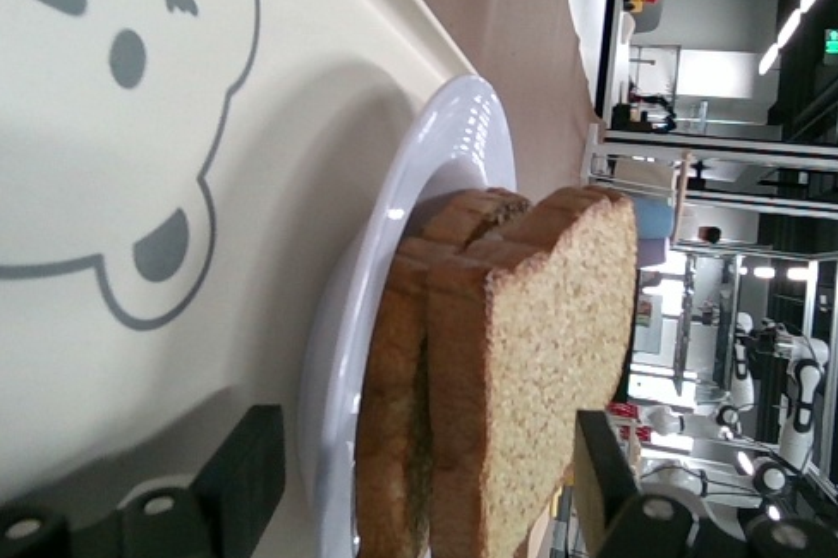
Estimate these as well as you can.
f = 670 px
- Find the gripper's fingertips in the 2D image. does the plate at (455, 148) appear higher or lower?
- higher
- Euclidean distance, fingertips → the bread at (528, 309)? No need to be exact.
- 5 centimetres
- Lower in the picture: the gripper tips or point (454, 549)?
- point (454, 549)
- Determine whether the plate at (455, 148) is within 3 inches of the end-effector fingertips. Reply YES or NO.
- NO
